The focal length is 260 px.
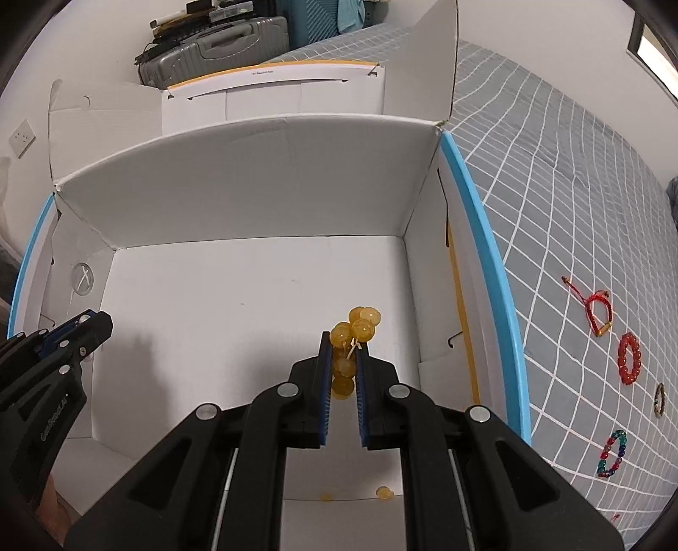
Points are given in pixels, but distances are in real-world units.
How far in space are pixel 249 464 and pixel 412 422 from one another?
42mm

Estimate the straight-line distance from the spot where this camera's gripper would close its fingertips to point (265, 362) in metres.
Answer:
0.09

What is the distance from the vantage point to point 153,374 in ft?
0.55

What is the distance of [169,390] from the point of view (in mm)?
163

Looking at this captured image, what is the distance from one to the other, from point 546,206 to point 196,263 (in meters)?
0.45

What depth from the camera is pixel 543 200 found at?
0.29 m

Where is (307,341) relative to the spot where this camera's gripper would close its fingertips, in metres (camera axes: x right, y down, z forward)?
(-0.029, 0.012, 0.060)

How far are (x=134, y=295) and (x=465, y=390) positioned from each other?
28.5cm

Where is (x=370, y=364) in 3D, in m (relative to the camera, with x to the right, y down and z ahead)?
(0.009, 0.032, 0.091)

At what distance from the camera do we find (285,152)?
0.476ft

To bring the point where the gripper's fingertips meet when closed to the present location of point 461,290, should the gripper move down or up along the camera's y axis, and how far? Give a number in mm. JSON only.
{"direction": "up", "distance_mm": 29}

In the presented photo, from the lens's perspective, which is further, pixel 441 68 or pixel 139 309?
pixel 139 309

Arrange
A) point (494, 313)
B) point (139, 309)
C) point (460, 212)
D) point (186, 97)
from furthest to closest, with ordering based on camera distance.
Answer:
1. point (186, 97)
2. point (139, 309)
3. point (460, 212)
4. point (494, 313)

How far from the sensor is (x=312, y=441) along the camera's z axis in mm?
61

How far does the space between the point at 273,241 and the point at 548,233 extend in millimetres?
333

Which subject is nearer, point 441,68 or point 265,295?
point 441,68

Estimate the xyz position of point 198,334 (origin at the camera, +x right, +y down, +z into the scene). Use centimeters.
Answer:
(-12.1, 4.8, 18.6)

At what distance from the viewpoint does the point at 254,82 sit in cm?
27.4

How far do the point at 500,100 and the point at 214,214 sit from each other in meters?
0.71

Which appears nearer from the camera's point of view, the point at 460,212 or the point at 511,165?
the point at 460,212

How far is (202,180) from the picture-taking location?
6.15 inches

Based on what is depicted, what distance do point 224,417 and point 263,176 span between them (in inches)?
5.81

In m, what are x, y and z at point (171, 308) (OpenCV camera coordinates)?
(-0.155, 0.029, 0.194)

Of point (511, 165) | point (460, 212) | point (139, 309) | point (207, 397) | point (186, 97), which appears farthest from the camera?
point (511, 165)

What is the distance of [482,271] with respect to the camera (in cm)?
9.7

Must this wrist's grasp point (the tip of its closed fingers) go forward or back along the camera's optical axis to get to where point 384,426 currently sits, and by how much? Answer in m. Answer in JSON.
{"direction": "back", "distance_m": 0.065}

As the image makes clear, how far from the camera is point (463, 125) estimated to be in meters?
0.37
